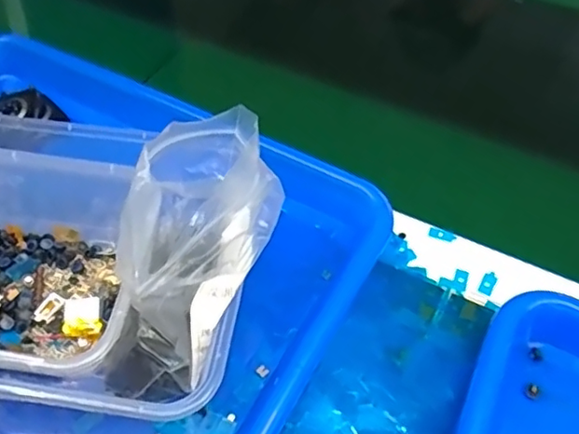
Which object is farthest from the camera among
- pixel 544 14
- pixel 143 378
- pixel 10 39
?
pixel 544 14

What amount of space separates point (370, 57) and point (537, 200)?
2.499ft

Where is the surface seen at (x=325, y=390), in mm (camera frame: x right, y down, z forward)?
(18, 88, 295)

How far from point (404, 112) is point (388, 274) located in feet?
5.616

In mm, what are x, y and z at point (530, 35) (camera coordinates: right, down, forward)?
(691, -519, 1680)

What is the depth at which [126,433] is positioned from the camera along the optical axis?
0.280 metres

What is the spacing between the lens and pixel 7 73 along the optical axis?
1.406 ft

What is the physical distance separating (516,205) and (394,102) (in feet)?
1.707

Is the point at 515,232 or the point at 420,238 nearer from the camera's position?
the point at 420,238

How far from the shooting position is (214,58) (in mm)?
2041

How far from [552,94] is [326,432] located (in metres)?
1.619

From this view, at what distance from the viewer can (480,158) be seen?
188.8cm

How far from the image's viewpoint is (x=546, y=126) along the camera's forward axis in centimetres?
170.8

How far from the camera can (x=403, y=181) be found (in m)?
2.008

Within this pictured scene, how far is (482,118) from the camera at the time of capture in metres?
1.882

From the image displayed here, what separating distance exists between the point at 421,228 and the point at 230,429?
0.557 feet

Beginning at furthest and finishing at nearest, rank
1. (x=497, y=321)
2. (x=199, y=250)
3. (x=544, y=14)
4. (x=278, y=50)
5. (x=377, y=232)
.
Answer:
(x=278, y=50) → (x=544, y=14) → (x=377, y=232) → (x=497, y=321) → (x=199, y=250)

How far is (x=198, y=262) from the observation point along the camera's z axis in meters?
0.238

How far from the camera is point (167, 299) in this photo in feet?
0.858

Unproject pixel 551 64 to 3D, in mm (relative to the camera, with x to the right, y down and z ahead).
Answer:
(734, -427, 1645)

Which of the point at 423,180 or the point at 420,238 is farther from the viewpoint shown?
the point at 423,180

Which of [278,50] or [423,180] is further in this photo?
[278,50]

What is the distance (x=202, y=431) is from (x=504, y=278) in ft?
0.632
